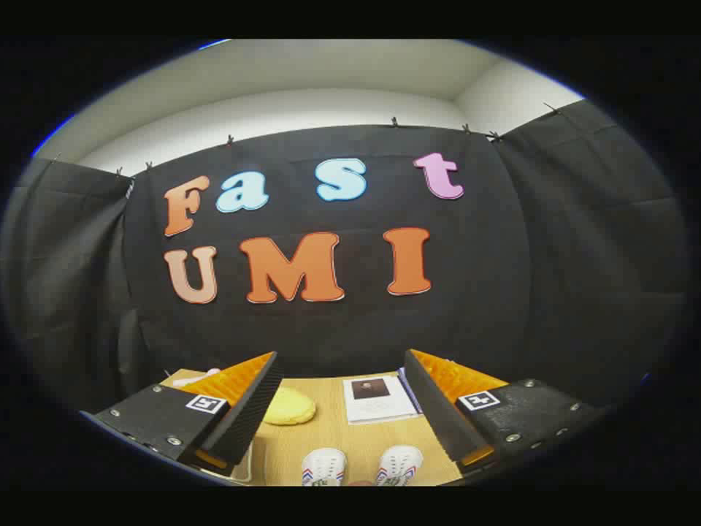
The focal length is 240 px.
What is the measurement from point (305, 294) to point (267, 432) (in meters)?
0.555

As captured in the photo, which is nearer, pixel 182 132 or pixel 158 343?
pixel 158 343

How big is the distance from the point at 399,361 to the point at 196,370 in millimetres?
905

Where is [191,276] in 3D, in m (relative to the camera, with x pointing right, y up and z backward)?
(-0.664, -0.058, -0.845)

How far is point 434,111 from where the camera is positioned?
1.182 meters

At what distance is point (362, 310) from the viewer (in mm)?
856

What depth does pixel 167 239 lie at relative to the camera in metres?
0.849

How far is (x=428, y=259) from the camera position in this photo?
87.6 cm

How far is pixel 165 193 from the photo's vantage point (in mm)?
868

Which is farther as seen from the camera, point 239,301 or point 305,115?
point 305,115

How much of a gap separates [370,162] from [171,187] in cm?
95.2

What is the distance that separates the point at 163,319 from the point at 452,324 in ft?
4.156

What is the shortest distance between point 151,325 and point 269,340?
0.644 metres

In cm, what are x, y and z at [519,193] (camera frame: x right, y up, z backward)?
(82.0, 39.8, -90.5)

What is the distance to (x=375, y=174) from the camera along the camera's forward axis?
891 millimetres

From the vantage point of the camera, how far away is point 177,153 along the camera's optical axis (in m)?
1.044

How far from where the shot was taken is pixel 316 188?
0.880 metres

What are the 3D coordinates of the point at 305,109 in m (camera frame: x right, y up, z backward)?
(-0.255, 1.038, -1.117)

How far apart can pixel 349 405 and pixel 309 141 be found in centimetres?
115.1

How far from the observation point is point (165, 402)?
2.23 inches

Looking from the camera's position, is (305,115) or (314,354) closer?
(314,354)
